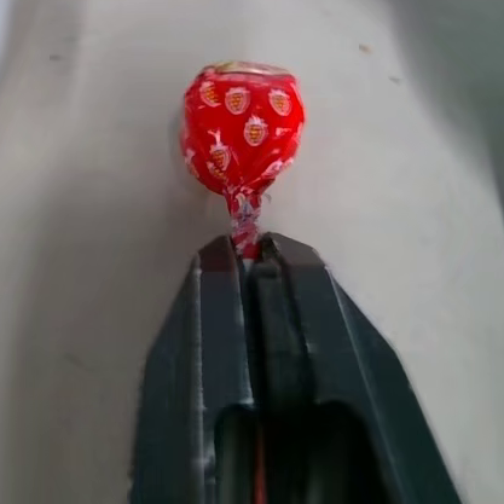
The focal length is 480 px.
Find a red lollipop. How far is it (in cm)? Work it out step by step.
Pixel: (243, 123)
Opposite edges: (183, 131), (281, 170)
Span in the image = √((281 - 183)² + (170 - 131)²) = 105 px
Real span ≈ 2.3 cm
Distance = focal length × real span / span in the image = 480 × 2.3 / 105 = 10.5 cm
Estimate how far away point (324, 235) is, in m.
0.11
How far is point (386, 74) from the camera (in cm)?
12.9
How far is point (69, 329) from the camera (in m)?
0.10
